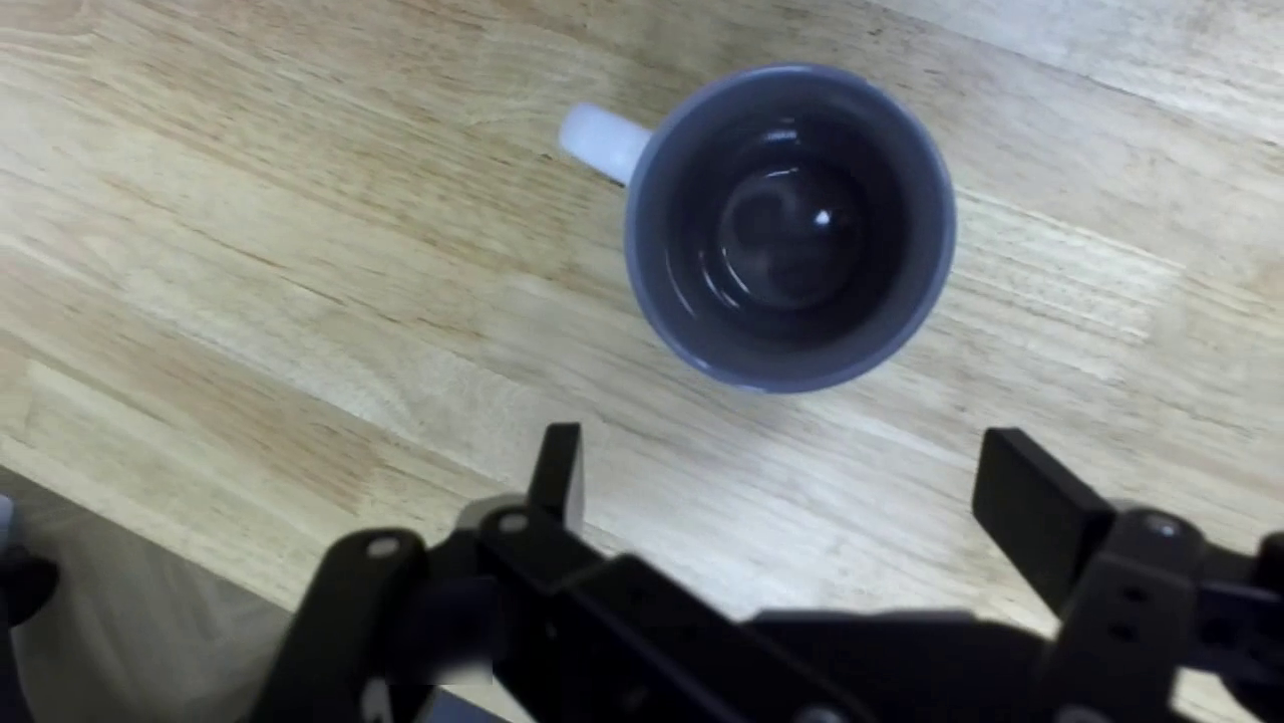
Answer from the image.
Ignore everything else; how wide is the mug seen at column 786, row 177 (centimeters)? 8.2 centimetres
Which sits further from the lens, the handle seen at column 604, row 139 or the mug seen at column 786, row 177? The mug
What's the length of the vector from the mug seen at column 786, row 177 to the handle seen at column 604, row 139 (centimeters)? 9.4 centimetres
